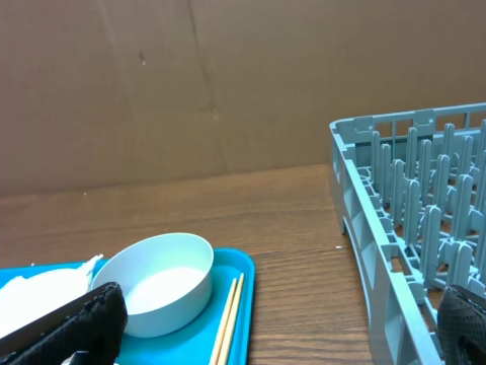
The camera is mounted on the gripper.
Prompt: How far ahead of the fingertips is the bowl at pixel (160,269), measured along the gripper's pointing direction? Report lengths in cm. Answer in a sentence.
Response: Along where the gripper points, the separation between its tips and the bowl at pixel (160,269) is 22.6 cm.

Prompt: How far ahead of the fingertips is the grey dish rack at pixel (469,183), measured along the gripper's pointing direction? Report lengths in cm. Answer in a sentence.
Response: Along where the gripper points, the separation between its tips and the grey dish rack at pixel (469,183) is 22.3 cm.

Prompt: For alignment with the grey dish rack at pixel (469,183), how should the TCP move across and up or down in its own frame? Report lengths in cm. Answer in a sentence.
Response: In the tool frame, pointing the fingers straight at the grey dish rack at pixel (469,183) calls for a shift of 18.5 cm right and 6.5 cm down.

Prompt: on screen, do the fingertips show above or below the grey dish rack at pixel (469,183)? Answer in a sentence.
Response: The fingertips appear below the grey dish rack at pixel (469,183) in the picture.

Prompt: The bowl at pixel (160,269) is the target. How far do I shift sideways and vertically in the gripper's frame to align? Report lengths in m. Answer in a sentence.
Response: In gripper coordinates, pointing the fingers straight at the bowl at pixel (160,269) calls for a shift of 0.139 m left and 0.176 m down.

